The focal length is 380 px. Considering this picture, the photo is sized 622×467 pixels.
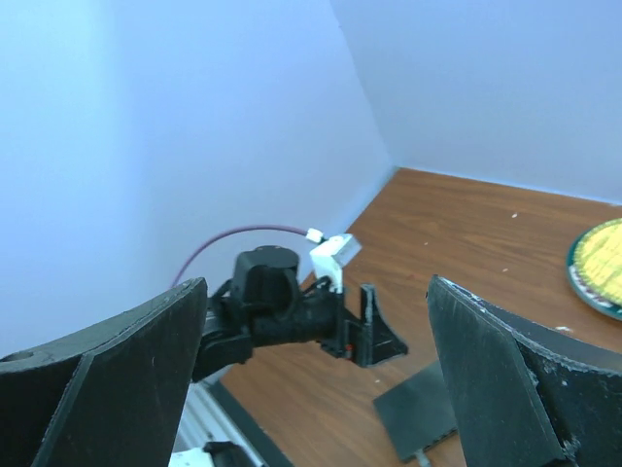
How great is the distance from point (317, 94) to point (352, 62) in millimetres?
125

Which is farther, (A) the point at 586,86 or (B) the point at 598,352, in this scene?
(A) the point at 586,86

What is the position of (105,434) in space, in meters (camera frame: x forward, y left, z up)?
(0.080, 0.045, -0.041)

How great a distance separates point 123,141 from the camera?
63.1cm

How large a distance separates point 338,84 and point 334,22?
0.125m

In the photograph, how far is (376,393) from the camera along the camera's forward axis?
2.164 ft

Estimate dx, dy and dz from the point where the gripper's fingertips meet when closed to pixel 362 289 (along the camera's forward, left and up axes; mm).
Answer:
(316, -55, -43)

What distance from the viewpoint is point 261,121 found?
78.1 centimetres

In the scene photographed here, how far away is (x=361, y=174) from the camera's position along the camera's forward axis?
1.001 meters

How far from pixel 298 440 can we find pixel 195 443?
232mm

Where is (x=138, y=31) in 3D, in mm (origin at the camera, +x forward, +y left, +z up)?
(601, 287, 330)

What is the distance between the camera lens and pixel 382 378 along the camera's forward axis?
0.673 meters

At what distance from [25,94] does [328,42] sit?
57.0 centimetres

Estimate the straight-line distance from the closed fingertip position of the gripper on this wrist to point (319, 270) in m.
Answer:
0.364

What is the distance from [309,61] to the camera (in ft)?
2.663

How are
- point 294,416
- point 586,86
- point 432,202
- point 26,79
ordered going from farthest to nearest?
point 432,202 > point 294,416 > point 586,86 > point 26,79

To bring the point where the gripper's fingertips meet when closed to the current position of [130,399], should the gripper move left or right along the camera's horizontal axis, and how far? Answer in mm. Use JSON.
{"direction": "left", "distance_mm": 44}

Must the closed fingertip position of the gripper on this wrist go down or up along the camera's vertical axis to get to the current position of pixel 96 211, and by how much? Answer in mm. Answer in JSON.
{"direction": "up", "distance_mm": 64}

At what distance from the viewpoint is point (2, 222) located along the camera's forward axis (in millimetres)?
558

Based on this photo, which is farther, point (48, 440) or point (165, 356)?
point (165, 356)

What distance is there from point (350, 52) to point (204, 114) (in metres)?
0.381

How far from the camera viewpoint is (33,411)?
60 mm

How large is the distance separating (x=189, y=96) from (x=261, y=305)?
1.447 feet

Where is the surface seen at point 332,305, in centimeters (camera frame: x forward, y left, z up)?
(48.6, -1.8, -8.3)

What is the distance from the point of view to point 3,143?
0.535 metres

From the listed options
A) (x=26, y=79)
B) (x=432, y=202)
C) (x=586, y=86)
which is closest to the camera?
(x=26, y=79)
